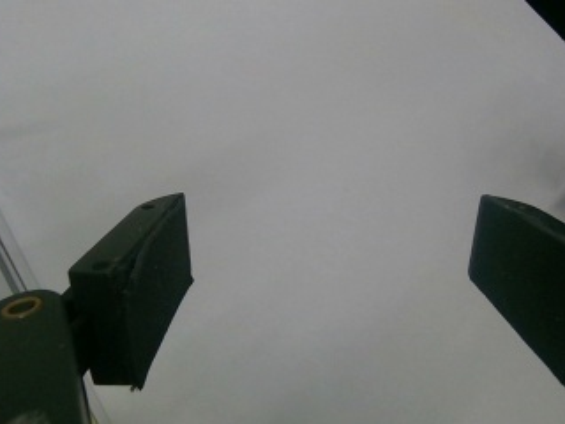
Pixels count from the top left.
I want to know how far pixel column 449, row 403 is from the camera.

About 8.8 inches.

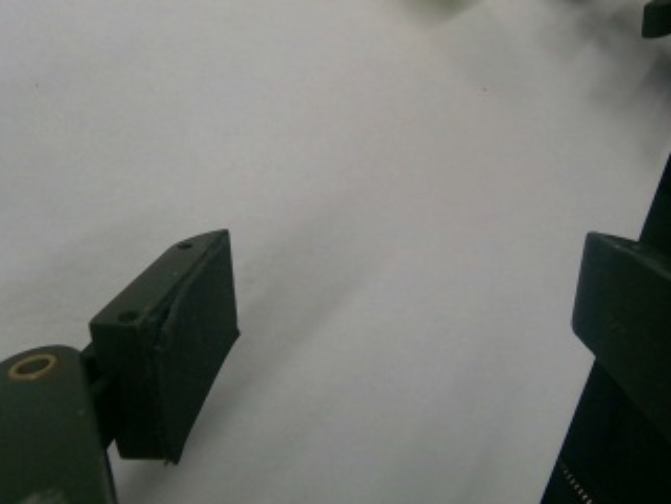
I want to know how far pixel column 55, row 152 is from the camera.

About 5.4 inches.

